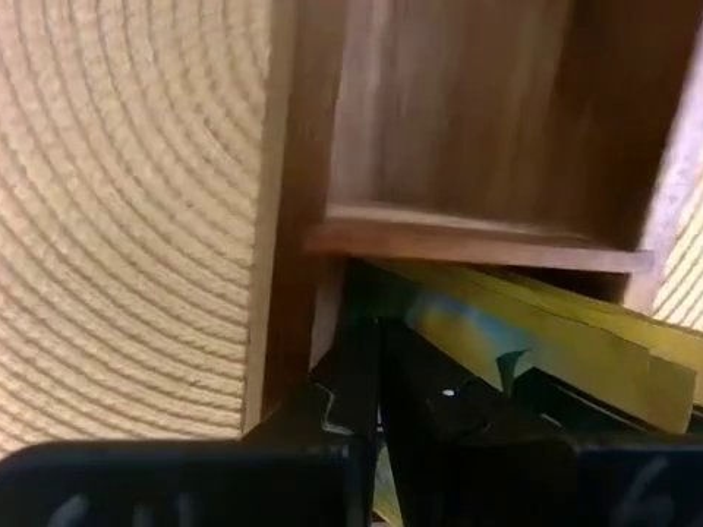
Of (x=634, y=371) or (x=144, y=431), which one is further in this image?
(x=144, y=431)

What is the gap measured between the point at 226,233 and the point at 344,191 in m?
0.032

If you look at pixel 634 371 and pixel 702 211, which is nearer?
pixel 634 371

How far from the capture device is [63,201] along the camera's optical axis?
0.111 meters

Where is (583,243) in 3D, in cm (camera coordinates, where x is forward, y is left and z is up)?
(9.8, -4.7, 0.4)

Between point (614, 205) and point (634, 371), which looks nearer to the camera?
point (634, 371)

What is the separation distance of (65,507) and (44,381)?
0.106 m

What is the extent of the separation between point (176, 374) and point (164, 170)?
0.180 ft

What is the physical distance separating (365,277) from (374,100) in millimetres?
43

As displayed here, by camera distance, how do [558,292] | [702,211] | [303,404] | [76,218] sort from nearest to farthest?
[303,404]
[558,292]
[76,218]
[702,211]

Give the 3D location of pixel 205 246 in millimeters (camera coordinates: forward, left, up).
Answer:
(122, 37, 4)

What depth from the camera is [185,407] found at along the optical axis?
13.3 cm

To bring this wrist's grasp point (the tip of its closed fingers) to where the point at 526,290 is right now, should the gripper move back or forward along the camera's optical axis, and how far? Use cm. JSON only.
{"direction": "back", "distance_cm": 1.9}

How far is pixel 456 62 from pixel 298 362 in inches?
3.21

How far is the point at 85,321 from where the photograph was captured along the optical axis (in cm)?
12.0

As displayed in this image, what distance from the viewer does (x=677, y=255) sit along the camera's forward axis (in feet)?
0.523

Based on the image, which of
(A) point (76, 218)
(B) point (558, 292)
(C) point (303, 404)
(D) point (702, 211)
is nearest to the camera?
(C) point (303, 404)

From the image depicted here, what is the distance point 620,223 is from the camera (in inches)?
3.94

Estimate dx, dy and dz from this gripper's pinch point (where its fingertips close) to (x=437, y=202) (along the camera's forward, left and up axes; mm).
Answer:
(17, -15, 34)

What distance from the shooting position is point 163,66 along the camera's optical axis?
0.356 ft

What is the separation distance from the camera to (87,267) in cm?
11.6

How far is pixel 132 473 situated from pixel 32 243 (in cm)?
10.1

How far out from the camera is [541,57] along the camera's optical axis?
0.121 meters

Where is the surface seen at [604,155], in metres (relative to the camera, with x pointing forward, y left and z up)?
(0.106, -0.056, 0.024)

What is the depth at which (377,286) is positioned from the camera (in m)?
0.111

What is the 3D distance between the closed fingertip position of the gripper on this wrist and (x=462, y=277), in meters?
0.024

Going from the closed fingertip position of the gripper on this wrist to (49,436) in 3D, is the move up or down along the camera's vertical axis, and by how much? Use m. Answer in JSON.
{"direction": "down", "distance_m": 0.029}
